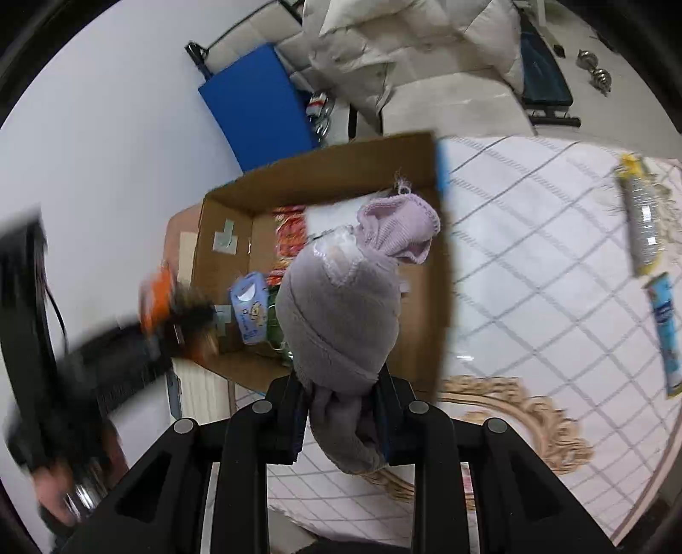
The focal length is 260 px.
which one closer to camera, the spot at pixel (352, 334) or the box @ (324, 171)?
The spot at pixel (352, 334)
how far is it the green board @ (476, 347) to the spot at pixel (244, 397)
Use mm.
I can't see the green board here.
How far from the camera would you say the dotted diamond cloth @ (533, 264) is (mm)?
Approx. 227 mm
